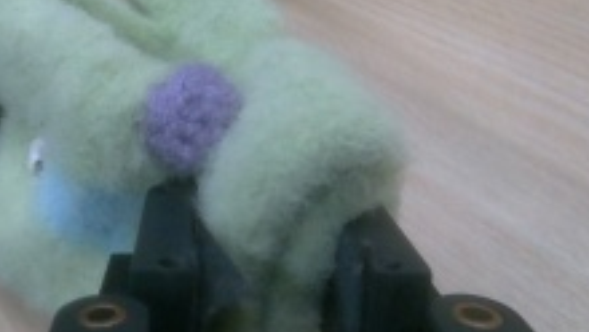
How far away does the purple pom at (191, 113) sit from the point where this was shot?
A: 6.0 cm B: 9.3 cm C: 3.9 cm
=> B
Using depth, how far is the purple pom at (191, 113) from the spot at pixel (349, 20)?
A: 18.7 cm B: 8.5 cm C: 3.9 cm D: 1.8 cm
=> B
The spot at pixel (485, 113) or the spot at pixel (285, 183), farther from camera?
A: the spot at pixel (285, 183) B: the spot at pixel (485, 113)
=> B
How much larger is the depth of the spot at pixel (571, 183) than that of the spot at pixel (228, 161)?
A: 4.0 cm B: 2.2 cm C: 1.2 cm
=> A
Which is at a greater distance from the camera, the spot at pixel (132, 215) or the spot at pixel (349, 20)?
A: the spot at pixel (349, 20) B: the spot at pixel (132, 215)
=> A
